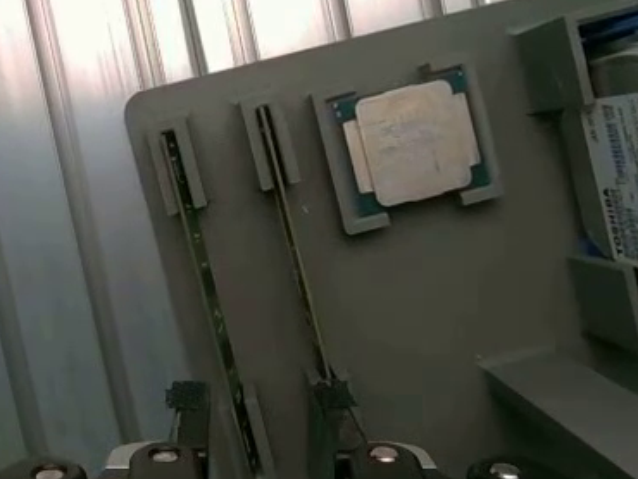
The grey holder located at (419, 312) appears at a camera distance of 286 mm.
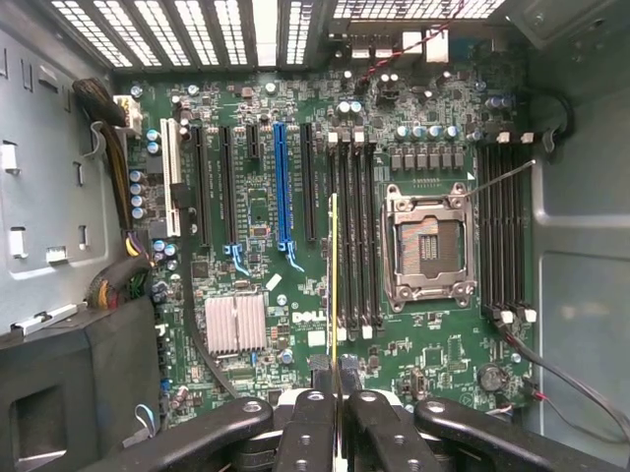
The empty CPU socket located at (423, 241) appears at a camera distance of 312 mm.
